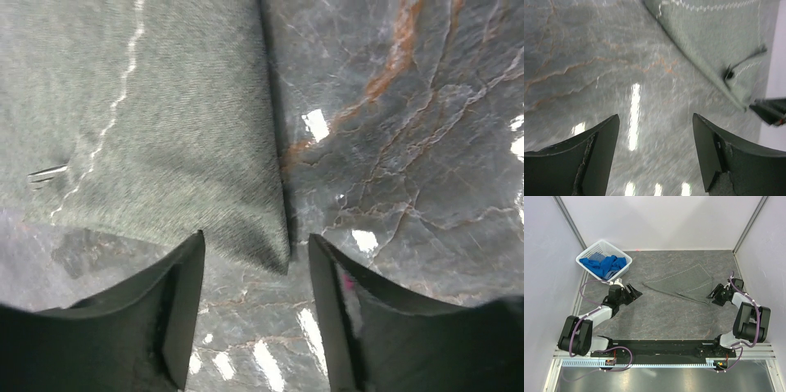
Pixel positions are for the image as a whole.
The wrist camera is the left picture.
How far do the fingertips need to slide left or right to match up with the fork seen at (46,172) in millimeters? A rough figure will do.
Answer: left: 174 millimeters
Along the gripper's pointing direction, how far is the fingertip plane from the fork seen at (46,172) in millimeters? A rough figure will do.
Answer: 105 millimeters
